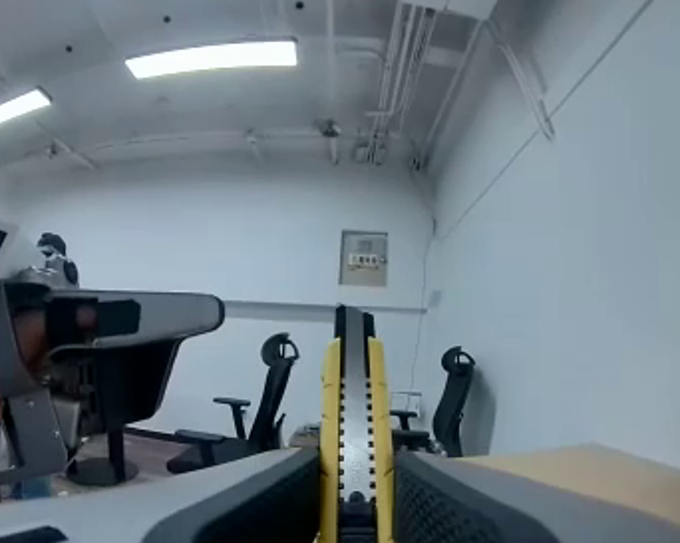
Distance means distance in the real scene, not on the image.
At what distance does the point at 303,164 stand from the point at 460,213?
1.754 metres

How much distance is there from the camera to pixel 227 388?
2.756 meters

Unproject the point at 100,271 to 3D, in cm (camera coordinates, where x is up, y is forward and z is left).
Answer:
(6.3, 298.3, 275.6)

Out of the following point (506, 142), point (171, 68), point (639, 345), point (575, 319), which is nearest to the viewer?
point (639, 345)

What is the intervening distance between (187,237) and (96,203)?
1471 millimetres

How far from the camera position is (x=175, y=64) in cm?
174.1

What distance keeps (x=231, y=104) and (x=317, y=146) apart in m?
0.958

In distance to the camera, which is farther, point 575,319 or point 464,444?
point 464,444

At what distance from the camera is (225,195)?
311.0 centimetres

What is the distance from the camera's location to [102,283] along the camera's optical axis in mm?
2956

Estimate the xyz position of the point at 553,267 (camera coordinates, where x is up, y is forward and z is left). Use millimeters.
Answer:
(38, 1140, -939)

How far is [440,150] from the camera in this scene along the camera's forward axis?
9.119 feet

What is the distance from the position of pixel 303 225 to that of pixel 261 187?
2.067 ft

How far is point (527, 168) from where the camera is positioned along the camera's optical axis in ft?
4.498

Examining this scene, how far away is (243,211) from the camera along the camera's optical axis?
307.0cm

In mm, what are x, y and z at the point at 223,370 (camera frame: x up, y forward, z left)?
(-972, 2796, 1176)

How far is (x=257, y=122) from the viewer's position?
9.264ft

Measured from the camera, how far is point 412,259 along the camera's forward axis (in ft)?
9.665

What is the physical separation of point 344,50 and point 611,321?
2.391 metres

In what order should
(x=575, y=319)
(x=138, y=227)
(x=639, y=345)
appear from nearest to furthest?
1. (x=639, y=345)
2. (x=575, y=319)
3. (x=138, y=227)

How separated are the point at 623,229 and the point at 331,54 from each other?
79.74 inches

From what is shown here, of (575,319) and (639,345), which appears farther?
(575,319)

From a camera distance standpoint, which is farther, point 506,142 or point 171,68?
point 171,68
